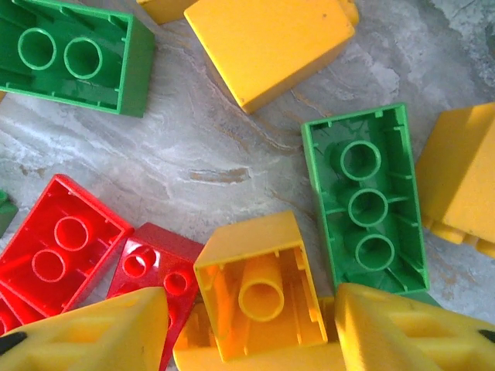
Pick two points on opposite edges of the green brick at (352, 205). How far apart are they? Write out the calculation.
Actual size ≈ 3.2 cm
Edges: (317, 210), (416, 196)
Apparent size = sqrt((416 - 317)^2 + (210 - 196)^2) = 100 px
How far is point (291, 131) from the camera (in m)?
0.119
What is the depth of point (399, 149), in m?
0.100
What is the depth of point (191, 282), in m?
0.110
